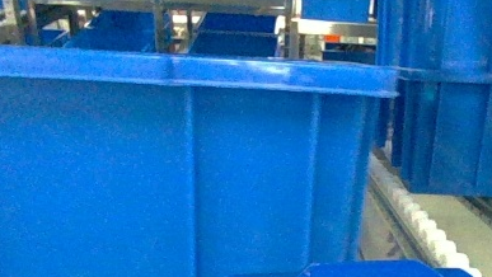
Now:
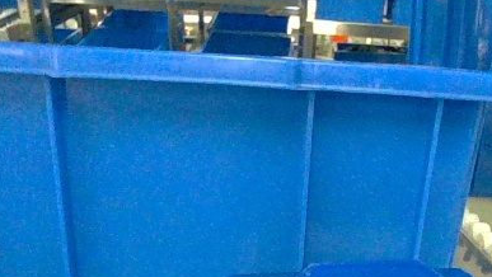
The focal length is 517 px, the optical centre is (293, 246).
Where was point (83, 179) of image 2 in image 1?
out of view
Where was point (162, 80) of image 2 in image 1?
[40, 78]
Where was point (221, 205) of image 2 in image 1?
[113, 201]
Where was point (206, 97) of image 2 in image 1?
[87, 94]
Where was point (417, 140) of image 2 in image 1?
[303, 135]
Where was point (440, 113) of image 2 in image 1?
[323, 108]
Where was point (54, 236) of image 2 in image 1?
out of view
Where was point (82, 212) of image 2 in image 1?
out of view
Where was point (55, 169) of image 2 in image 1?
out of view
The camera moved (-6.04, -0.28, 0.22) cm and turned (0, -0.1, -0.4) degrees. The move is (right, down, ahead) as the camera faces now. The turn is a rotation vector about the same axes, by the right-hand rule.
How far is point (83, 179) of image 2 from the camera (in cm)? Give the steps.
Same point in image 1: out of view, so can't triangulate
Depth ≈ 27.6 cm
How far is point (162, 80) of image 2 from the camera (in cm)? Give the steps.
Same point in image 1: (40, 78)
Lens distortion: small
With the camera's turn undone = (40, 78) rotated by (0, 0.1, 0.4) degrees = (42, 76)
Parallax in x = 42 - 162 = -120 px
Pixels from centre = 42 - 293 = -251 px
Depth = (focal length * move right - pixels from centre * move ahead) / parallax = (517 * (-6.04) - (-251) * 0.22) / (-120) = (-3122.68 - (-55.22)) / (-120) = -3067.46 / (-120) = 25.6 cm
